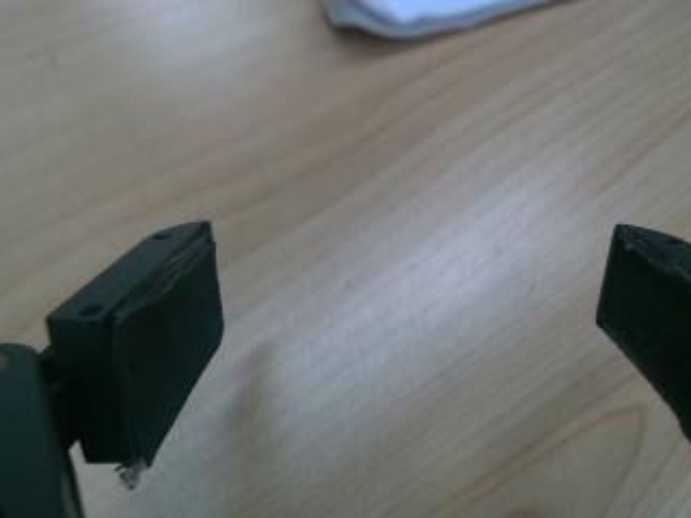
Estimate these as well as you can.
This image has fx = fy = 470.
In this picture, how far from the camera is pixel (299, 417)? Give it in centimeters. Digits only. 12.3
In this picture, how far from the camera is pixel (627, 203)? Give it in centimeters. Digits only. 15.2
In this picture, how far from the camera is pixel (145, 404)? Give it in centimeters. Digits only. 7.7
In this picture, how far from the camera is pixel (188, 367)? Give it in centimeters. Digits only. 9.1
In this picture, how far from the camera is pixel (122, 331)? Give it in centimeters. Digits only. 7.0
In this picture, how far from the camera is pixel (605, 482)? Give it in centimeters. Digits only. 11.4
